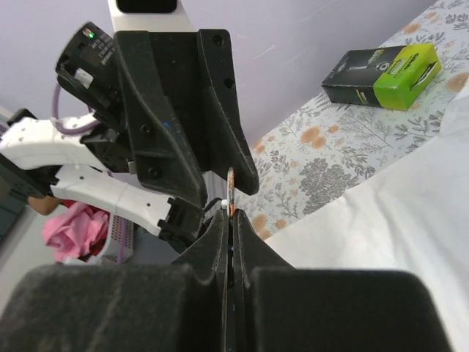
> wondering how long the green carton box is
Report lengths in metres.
around 0.197 metres
